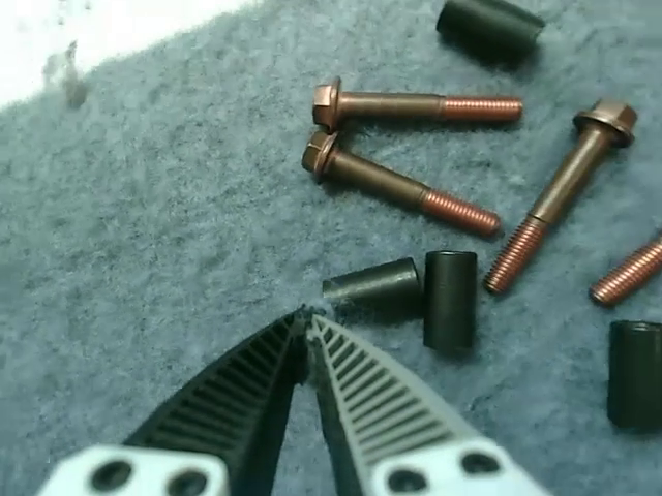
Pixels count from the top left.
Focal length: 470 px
Q: Estimate the real-world distance between the spot at (169, 344) and the spot at (314, 333). Report lengths in cm. No need to be exact. Answer in a sentence.
A: A string stretched from the spot at (169, 344) to the spot at (314, 333) would measure 10 cm.
Q: Which has the lower depth value, the spot at (561, 31) or the spot at (27, 372)? Answer in a sentence.
A: In the comparison between the spot at (561, 31) and the spot at (27, 372), the closer to the camera is the spot at (561, 31).
Q: If you measured from the camera, how much farther would the spot at (170, 146) be than the spot at (314, 333)? Report lengths in cm. No need to be exact. Answer in a sentence.
A: The extra depth of the spot at (170, 146) over the spot at (314, 333) is 8 cm.
Q: What's the depth of the spot at (637, 250) in this frame? Report lengths in cm. No need to be exact. Answer in a sentence.
A: The range from the camera to the spot at (637, 250) is 16 cm.
Q: camera to the spot at (169, 344) distance pls
Report lengths in cm. No need to be exact. Answer in a sentence.
A: Looking through the camera, the spot at (169, 344) is about 19 cm away.
Q: Say the depth of the spot at (658, 78). Report lengths in cm. No need to be exact. Answer in a sentence.
A: The distance from the camera to the spot at (658, 78) is 16 cm.
